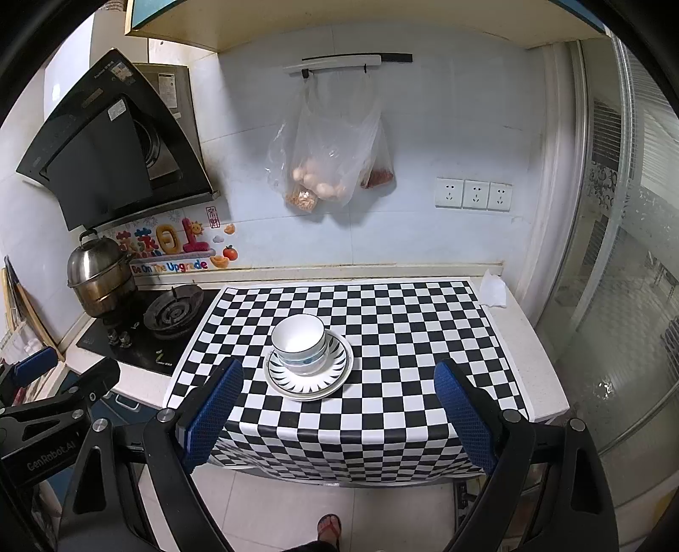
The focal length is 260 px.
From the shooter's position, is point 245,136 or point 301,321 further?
point 245,136

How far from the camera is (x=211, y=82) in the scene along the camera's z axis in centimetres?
52.9

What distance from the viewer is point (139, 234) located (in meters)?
0.871

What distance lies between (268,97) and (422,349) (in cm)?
80.5

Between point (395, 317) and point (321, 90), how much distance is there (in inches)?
26.12

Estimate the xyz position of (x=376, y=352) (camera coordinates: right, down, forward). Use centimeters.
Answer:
(9.3, 15.6, 63.0)

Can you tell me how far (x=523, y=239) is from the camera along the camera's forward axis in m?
0.750

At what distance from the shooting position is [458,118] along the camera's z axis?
1.846ft

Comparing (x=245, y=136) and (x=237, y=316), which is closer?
(x=245, y=136)

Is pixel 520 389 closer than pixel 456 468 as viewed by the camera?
Yes

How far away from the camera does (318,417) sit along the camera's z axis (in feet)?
1.627

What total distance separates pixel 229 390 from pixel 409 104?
75.4cm

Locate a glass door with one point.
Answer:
(615, 276)

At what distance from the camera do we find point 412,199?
2.408 ft

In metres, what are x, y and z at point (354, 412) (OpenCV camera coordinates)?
(0.033, 0.255, 0.500)

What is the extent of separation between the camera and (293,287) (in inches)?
34.95

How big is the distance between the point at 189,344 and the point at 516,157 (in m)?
1.151

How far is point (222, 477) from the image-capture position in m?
0.981
